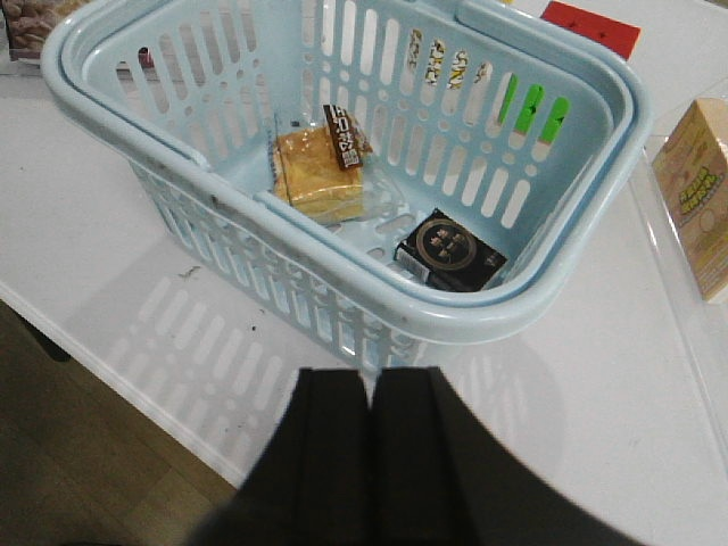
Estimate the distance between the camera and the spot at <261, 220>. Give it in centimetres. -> It's about 26 cm away.
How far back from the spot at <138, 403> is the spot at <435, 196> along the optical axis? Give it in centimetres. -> I'd say 10 cm.
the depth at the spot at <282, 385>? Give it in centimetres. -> Roughly 41 cm.
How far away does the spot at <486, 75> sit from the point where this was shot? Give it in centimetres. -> Close to 40 cm.
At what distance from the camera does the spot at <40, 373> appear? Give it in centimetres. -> Roughly 121 cm from the viewpoint.
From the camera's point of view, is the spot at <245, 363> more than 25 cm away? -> yes
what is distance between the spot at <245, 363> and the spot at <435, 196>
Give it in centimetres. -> About 21 cm, straight-line.
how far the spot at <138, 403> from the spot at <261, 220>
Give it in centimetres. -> Roughly 21 cm in a straight line.
